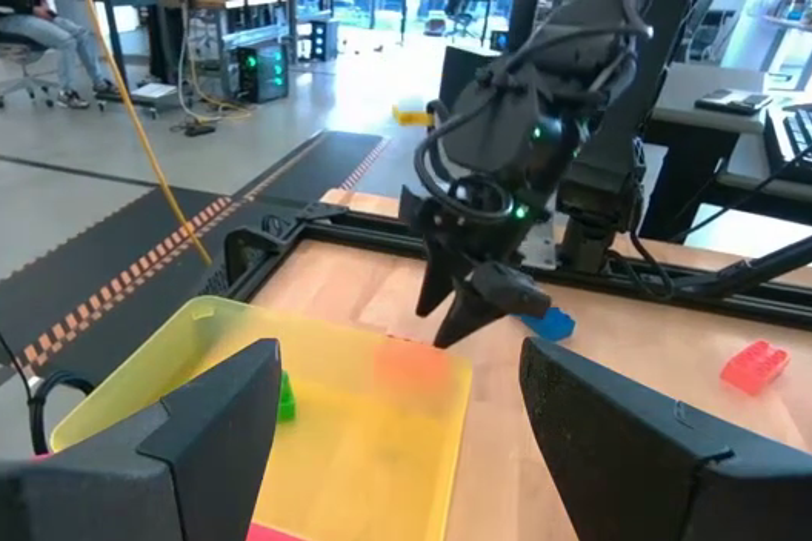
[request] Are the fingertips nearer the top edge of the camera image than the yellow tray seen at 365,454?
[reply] Yes.
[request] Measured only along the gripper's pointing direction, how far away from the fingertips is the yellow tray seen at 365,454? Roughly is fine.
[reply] Estimated 9 inches.
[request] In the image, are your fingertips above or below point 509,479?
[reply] In the image, the fingertips are above point 509,479.
